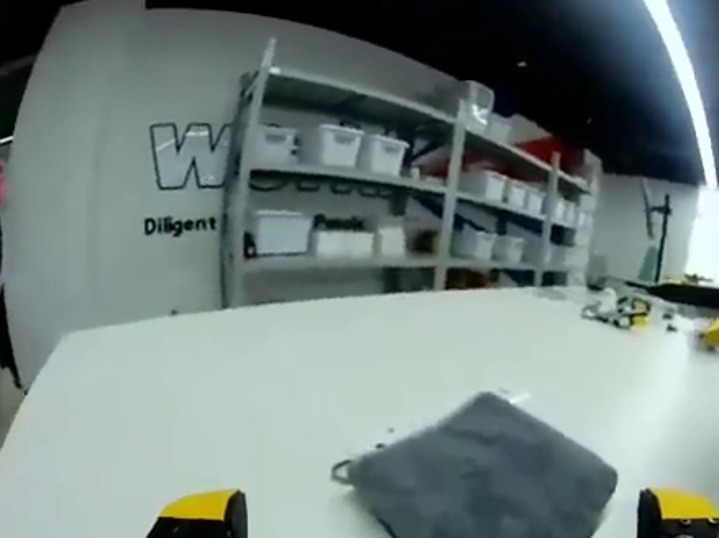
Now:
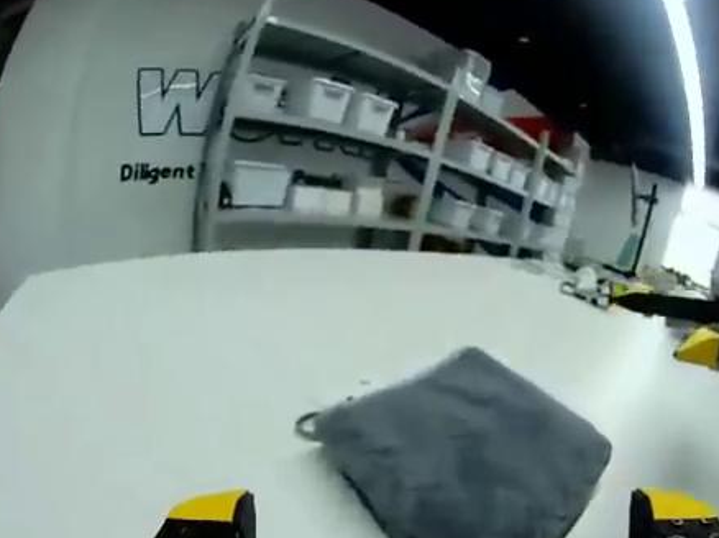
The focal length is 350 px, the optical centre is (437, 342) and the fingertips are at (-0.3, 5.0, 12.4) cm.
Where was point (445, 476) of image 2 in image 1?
[457, 510]
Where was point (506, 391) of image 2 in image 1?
[513, 428]
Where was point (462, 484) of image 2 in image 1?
[471, 516]
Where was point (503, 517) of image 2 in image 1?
out of view
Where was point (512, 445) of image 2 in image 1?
[518, 478]
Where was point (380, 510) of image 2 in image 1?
out of view
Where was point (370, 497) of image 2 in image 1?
[396, 531]
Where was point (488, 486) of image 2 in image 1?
[495, 516]
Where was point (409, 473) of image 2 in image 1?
[427, 508]
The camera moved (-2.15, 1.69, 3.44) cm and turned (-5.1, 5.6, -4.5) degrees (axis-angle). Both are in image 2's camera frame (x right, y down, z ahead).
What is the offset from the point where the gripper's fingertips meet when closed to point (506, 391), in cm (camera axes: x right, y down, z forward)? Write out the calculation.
In image 1: (513, 428)
Lens distortion: too large to triangulate
Estimated depth ≈ 29.9 cm
Right of the camera = (x - centre x) · depth / focal length = (506 - 437) · 29.9 / 350 = 5.9 cm
Down from the camera = (y - centre y) · depth / focal length = (391 - 342) · 29.9 / 350 = 4.2 cm
Offset = (right, down, depth) - fingertips = (5.9, 4.2, 29.9) - (-0.3, 5.0, 12.4) = (6.2, -0.8, 17.5) cm
Would the fingertips close on that exact spot? no
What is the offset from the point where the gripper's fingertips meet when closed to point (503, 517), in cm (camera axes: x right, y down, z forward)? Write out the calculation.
In image 1: out of view, so can't triangulate
Estimated depth ≈ 18.6 cm
Right of the camera ≈ 3.9 cm
Down from the camera ≈ 10.3 cm
Offset = (right, down, depth) - fingertips = (3.9, 10.3, 18.6) - (-0.3, 5.0, 12.4) = (4.2, 5.3, 6.2) cm
Would the fingertips close on that exact spot? no
